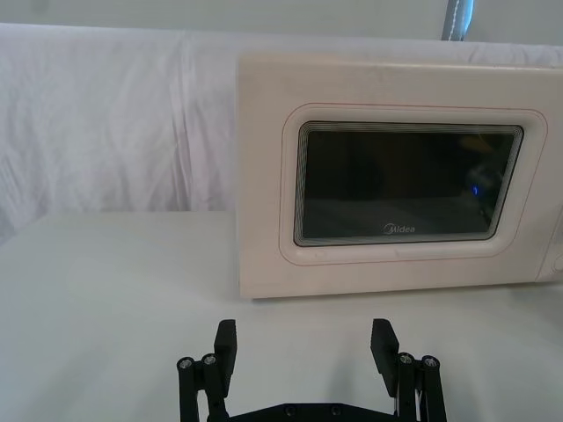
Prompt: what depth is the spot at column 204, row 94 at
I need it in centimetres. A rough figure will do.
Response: Approx. 63 centimeters.

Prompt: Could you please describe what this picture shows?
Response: The picture shows a pale Midea microwave with a dark window on a white surface, with a white cloth behind it and two black gripper fingers at the bottom edge.

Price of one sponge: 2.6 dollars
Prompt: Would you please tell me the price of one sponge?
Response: One sponge costs 2.6 dollars.

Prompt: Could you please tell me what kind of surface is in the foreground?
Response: It is a smooth, plain white surface, like a tabletop.

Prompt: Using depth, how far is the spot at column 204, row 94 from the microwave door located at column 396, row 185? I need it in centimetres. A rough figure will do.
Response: Approx. 43 centimeters.

